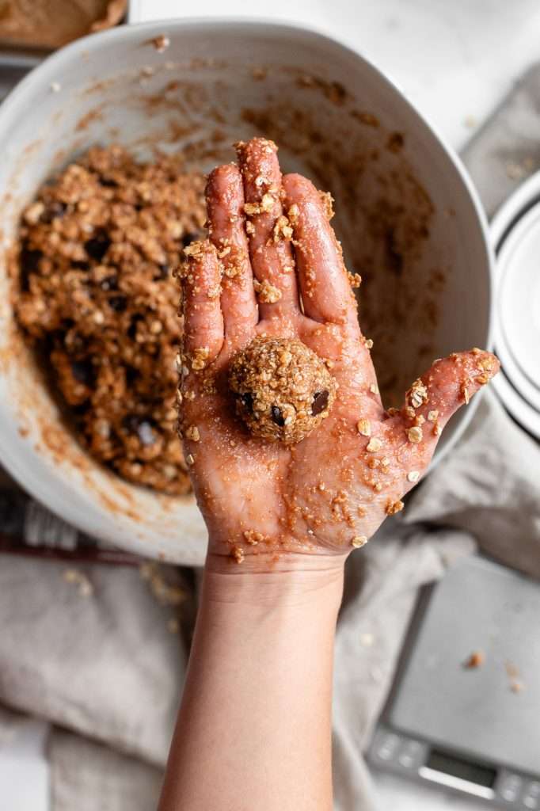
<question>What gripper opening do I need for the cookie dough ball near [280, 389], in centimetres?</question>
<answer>4cm</answer>
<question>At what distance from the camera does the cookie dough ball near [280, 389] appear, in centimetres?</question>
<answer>The cookie dough ball near [280, 389] sits about 47cm away.</answer>
